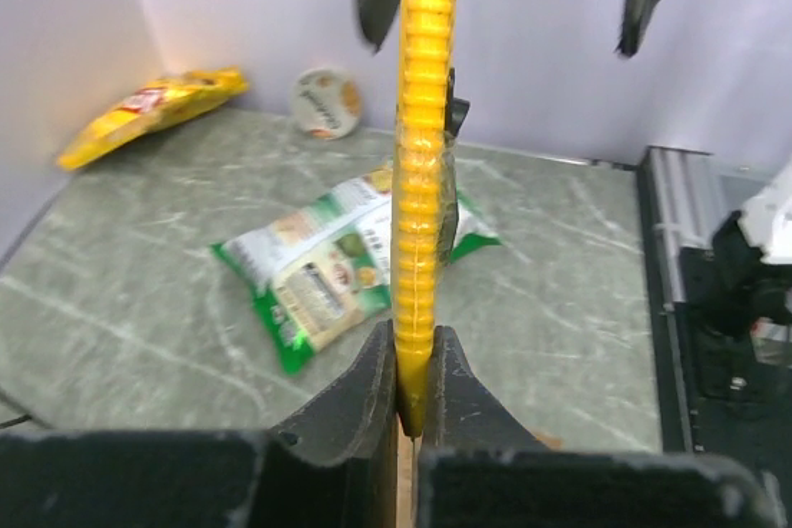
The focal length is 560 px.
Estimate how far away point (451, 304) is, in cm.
62.4
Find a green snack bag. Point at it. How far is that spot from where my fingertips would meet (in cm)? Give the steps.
Where the fingertips would meet: at (420, 338), depth ≈ 14.9 cm
Green snack bag: at (316, 269), depth ≈ 54.4 cm
Forward = object depth - fingertip depth = 54.4 - 14.9 = 39.5 cm
Right of the fingertips ≈ -11.6 cm
Down from the fingertips ≈ -2.0 cm
Distance = √(forward² + right² + down²) = √(39.5² + (-11.6)² + (-2.0)²) = 41.2 cm
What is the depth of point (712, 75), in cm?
71.4
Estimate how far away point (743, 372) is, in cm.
58.5
